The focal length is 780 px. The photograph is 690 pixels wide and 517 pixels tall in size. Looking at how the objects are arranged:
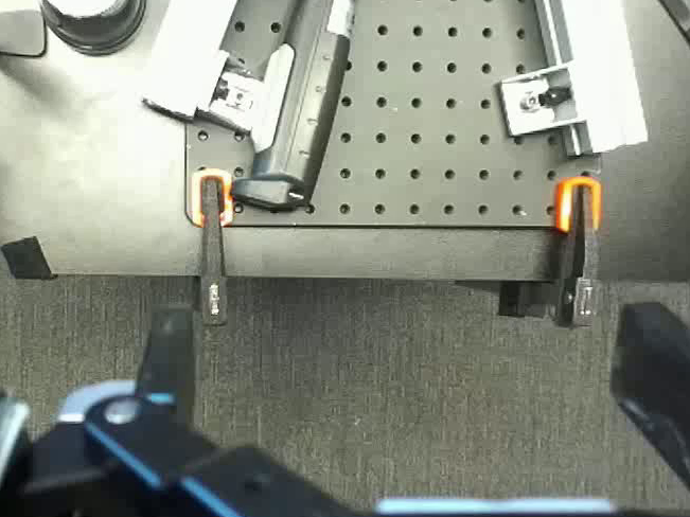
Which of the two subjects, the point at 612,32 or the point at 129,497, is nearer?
the point at 129,497

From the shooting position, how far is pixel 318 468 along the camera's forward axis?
139.5cm

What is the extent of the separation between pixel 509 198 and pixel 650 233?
0.124 m

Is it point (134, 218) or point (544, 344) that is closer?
point (134, 218)

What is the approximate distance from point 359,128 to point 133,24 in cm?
18.0

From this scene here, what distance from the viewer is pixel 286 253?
0.584 meters

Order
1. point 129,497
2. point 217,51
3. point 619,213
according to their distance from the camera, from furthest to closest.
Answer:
point 619,213, point 217,51, point 129,497

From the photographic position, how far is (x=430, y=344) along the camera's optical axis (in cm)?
142.2

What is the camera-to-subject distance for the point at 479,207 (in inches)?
23.82

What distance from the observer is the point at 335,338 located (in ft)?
4.561

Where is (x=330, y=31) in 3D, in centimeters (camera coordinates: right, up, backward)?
(-1.1, 15.8, -54.2)

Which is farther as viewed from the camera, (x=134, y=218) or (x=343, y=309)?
(x=343, y=309)

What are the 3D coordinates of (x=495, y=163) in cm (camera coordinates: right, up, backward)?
(11.2, 7.1, -59.7)

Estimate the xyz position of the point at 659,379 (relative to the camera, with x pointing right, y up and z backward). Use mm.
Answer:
(57, -22, -149)

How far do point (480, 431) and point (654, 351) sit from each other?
1.338 meters

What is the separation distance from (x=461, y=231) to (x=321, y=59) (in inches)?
6.70

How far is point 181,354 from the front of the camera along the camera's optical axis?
0.443 ft

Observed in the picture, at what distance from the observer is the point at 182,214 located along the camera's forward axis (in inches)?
22.19

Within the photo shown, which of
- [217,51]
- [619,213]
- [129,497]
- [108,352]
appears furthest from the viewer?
[108,352]

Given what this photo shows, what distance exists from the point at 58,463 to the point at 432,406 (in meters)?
1.355

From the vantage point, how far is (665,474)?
4.909 feet

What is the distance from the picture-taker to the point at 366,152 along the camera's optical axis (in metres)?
0.578
